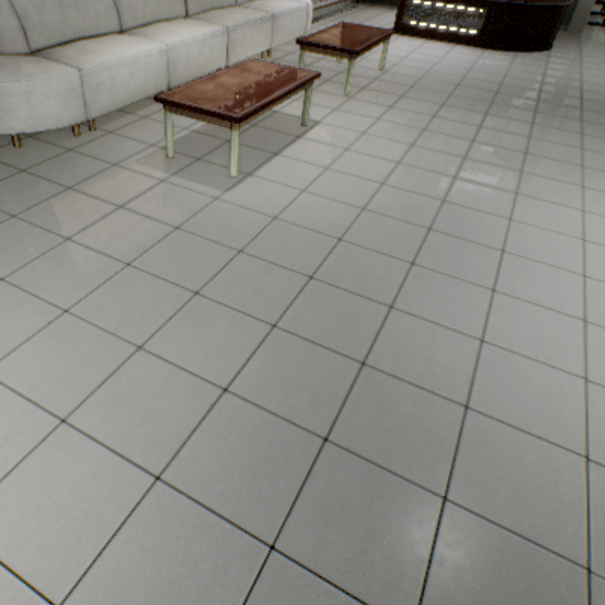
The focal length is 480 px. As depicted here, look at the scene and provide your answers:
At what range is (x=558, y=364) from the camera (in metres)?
2.68

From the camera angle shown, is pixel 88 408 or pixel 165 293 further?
pixel 165 293

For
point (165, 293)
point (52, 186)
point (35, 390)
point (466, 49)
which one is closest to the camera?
point (35, 390)

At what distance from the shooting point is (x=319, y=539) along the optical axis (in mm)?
1823

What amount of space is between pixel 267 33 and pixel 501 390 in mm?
5953

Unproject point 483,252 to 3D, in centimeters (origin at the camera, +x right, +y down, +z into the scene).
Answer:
(121, -36, 342)

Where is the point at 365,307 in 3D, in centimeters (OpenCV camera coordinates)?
(35, 1, 283)

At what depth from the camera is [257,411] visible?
2.19 m

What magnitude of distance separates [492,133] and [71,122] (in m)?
4.25

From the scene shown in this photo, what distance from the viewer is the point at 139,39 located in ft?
15.2

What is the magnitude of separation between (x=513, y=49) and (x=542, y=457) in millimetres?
8394

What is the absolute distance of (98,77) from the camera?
400 cm

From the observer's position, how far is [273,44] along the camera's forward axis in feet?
22.1

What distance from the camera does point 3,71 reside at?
3483 mm

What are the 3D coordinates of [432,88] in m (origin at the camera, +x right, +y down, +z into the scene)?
(1.68, -2.85, 6.37)

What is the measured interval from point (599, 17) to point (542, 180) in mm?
11671

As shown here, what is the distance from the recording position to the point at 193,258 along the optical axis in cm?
297

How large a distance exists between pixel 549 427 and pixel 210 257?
6.55 ft

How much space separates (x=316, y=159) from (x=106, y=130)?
6.59 feet

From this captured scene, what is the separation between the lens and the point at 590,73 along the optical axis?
7.78 meters

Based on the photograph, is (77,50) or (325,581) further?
(77,50)

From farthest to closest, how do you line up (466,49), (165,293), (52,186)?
(466,49), (52,186), (165,293)

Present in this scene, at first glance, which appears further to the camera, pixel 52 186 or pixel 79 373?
pixel 52 186
